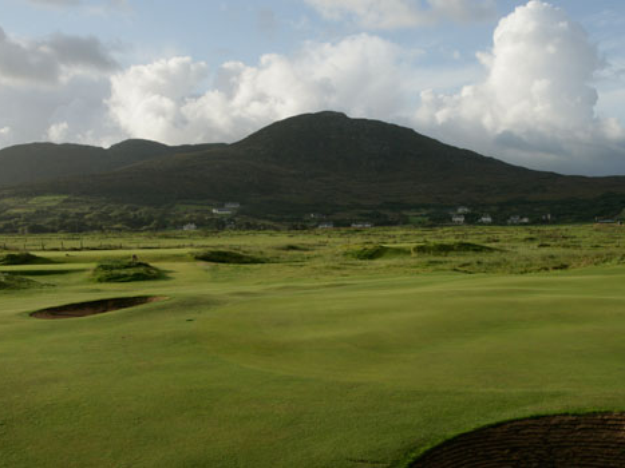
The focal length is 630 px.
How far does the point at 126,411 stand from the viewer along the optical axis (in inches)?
345

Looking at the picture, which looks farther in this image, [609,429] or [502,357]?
[502,357]

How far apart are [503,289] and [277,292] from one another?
339 inches

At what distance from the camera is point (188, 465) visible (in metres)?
6.88

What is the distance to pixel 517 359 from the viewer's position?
10.9 metres

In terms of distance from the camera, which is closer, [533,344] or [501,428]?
[501,428]

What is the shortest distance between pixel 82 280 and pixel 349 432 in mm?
32958

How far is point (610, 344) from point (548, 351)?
1373 mm

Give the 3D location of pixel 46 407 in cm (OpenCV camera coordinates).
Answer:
(-350, 232, 902)

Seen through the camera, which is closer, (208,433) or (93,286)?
(208,433)

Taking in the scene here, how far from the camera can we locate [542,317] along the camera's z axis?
49.1 ft

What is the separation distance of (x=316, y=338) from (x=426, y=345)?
8.13 feet

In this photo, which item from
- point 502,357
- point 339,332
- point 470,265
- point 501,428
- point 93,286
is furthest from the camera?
point 470,265

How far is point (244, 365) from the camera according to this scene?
37.0 feet

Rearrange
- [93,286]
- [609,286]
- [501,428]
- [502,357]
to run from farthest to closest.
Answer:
[93,286] → [609,286] → [502,357] → [501,428]

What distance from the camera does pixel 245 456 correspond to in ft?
23.1

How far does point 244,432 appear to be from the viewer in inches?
303

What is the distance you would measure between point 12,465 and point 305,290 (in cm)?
1816

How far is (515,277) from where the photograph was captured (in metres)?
28.4

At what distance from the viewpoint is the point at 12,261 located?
46.3 meters

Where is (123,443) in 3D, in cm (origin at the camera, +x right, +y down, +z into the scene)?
(-212, 240, 760)

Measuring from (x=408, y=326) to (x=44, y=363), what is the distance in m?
7.34

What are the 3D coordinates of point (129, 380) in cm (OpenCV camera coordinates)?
(-282, 230, 1038)
